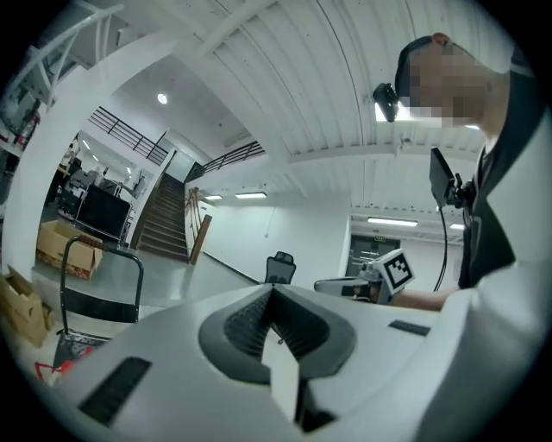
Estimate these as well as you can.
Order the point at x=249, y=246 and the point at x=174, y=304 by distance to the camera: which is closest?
The point at x=174, y=304
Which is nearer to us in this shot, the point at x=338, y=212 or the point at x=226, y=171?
The point at x=338, y=212
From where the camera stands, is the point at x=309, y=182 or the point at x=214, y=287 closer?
The point at x=214, y=287
